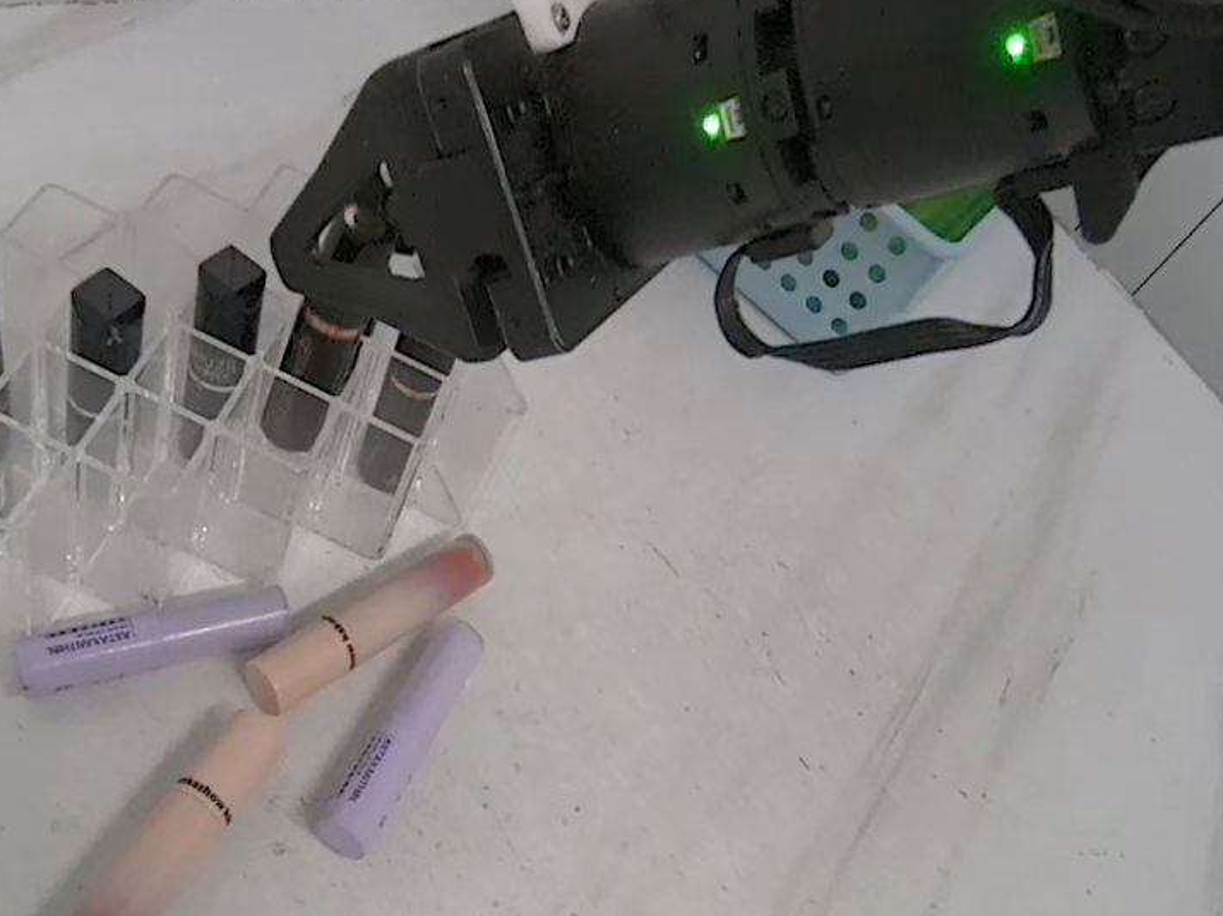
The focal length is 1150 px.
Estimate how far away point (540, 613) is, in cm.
40.5
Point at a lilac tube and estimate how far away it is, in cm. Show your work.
Position in the image: (396, 752)
Edges: (333, 850), (469, 626)
Span in the image = sqrt((469 - 333)^2 + (850 - 626)^2) = 262 px
Actual span: about 8.4 cm
Distance from the camera = focal length * actual span / span in the image = 1150 * 8.4 / 262 = 36.9 cm
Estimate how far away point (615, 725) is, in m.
0.39
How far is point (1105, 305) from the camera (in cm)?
62.8
